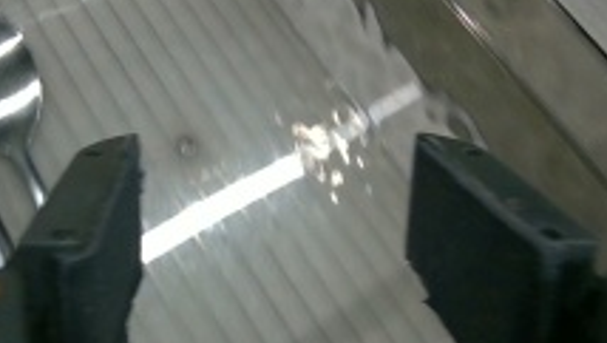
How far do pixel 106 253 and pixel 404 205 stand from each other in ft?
0.618

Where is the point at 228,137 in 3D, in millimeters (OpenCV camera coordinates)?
(-30, -13, 241)

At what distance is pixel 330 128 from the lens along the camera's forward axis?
25.7 centimetres

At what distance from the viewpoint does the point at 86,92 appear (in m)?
0.230

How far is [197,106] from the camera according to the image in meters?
0.242

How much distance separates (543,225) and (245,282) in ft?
0.507

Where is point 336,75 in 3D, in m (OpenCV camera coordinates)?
(0.013, -0.041, 0.266)

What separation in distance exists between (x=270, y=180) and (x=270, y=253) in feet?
0.096

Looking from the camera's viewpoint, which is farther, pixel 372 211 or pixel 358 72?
pixel 358 72

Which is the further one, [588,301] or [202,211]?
[202,211]

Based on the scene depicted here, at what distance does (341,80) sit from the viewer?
0.869 ft

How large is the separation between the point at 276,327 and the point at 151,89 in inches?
4.05

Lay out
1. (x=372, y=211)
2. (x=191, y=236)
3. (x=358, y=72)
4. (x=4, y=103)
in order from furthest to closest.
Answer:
(x=358, y=72)
(x=372, y=211)
(x=191, y=236)
(x=4, y=103)

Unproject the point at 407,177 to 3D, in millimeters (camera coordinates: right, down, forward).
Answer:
(41, 2, 258)

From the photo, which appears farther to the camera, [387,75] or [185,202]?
[387,75]

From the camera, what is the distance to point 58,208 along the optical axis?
79mm

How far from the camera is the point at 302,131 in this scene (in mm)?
252

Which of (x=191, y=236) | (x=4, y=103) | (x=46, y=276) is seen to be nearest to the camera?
(x=46, y=276)

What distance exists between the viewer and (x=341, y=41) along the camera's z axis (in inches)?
10.80

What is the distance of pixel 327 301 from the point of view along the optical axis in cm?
22.7

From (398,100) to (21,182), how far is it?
0.521 feet

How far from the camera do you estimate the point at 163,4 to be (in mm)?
257
